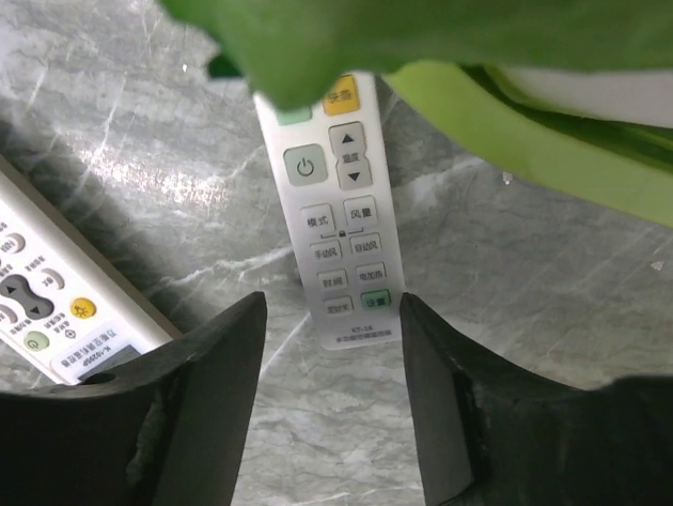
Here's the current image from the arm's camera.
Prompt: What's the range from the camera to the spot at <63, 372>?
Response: 0.161 meters

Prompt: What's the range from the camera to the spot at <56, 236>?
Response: 0.140 meters

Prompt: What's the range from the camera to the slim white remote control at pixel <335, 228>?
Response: 0.132 meters

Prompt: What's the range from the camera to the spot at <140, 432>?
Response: 0.061 meters

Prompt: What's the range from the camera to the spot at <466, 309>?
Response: 0.174 meters

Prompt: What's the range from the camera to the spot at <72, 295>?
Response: 0.146 meters

